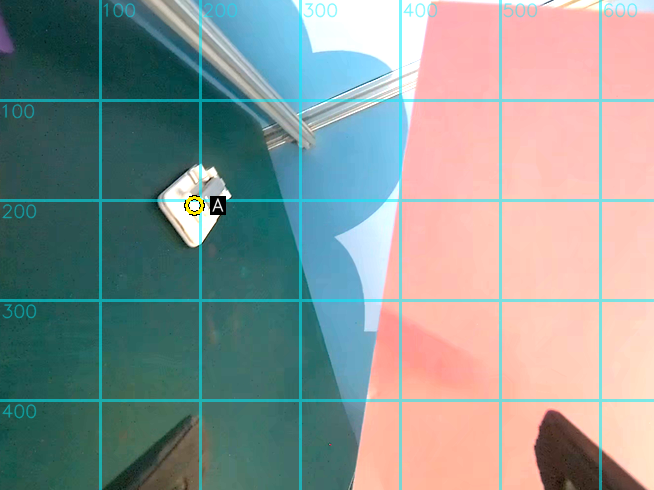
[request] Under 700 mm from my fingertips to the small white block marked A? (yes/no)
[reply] yes
